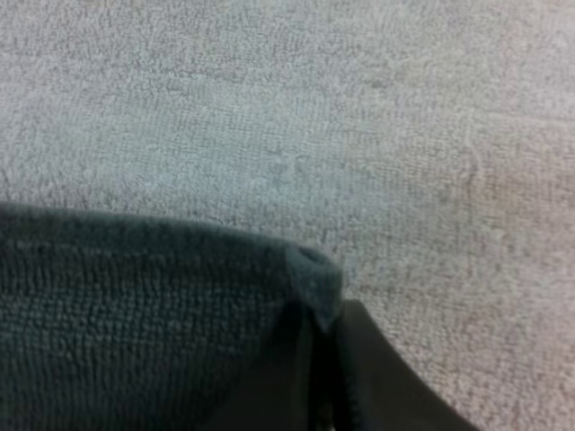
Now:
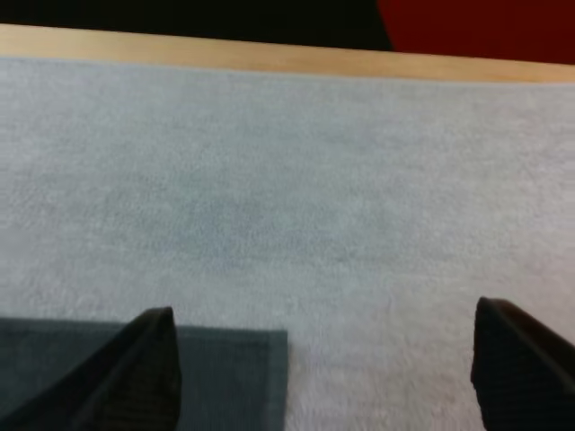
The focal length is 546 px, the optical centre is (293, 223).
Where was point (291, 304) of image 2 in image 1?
[282, 166]
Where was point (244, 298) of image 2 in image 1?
[191, 151]
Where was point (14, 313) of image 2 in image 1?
out of view
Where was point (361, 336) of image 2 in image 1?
[416, 228]
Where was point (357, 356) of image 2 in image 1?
[407, 267]
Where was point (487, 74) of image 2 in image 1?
out of view
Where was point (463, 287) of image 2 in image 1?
out of view
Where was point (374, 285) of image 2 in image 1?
[440, 134]
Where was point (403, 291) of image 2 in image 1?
[497, 146]
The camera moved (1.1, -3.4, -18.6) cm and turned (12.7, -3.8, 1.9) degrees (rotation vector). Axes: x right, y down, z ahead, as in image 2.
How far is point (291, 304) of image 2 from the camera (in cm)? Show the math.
Match in image 1: (282, 166)
Lens distortion: small
Corrected for the turn = (282, 166) rotated by (-12.7, 3.8, -1.9) degrees = (319, 287)
Disparity in x = 319 - 291 = 28 px
Pixels from centre = 319 - 293 = 26 px
Depth = (focal length * move right - pixels from centre * move ahead) / disparity = (546 * 1.1 - 26 * (-18.6)) / 28 = (600.6 - (-483.6)) / 28 = 1084.2 / 28 = 38.7 cm
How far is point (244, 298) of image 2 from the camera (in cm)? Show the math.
Match in image 1: (191, 151)
Lens distortion: small
Corrected for the turn = (191, 151) rotated by (-12.7, 3.8, -1.9) degrees = (228, 275)
Disparity in y = 275 - 298 = -23 px
Pixels from centre = 275 - 223 = 52 px
Depth = (focal length * move down - pixels from centre * move ahead) / disparity = (546 * (-3.4) - 52 * (-18.6)) / (-23) = (-1856.4 - (-967.2)) / (-23) = -889.2 / (-23) = 38.7 cm
